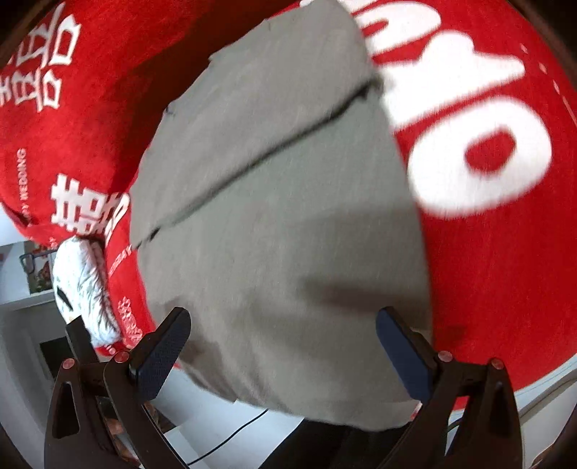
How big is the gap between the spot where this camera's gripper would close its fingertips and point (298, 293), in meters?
0.031

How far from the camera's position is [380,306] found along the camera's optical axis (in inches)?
4.88

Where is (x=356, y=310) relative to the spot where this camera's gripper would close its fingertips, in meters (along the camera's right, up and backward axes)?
(0.046, -0.006, -0.005)

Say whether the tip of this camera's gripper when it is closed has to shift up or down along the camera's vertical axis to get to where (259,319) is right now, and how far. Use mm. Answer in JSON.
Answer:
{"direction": "down", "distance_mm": 29}

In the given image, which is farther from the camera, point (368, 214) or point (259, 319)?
point (259, 319)

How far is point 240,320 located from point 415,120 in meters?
0.219

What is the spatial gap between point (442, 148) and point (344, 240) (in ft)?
0.285

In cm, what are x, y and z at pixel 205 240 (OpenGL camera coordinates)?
(-8.0, 0.5, -21.8)

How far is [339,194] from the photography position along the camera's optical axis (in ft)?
0.439

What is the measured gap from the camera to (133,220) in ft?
1.196

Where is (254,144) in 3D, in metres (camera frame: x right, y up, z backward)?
(-0.023, 0.082, -0.169)

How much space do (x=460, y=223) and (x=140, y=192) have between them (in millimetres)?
459

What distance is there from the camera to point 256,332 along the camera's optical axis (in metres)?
0.193

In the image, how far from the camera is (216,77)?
210mm

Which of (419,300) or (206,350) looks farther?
(206,350)

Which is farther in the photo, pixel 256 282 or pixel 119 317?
pixel 119 317

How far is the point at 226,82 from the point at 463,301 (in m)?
0.294

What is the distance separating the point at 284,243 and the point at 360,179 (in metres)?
0.070

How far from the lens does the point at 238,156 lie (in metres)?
0.180

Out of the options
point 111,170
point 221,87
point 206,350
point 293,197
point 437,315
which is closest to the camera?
point 437,315

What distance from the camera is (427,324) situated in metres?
0.106

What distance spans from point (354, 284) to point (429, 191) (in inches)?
2.92

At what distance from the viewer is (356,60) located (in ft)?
0.364

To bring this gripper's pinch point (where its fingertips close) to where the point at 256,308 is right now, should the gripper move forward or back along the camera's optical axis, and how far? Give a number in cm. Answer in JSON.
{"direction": "forward", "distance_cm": 5.7}

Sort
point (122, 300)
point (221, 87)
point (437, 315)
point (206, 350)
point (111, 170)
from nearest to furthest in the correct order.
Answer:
point (437, 315)
point (221, 87)
point (206, 350)
point (111, 170)
point (122, 300)

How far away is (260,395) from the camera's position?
213mm

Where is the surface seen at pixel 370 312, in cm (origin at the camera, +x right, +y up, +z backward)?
(5.5, -4.3, -12.8)
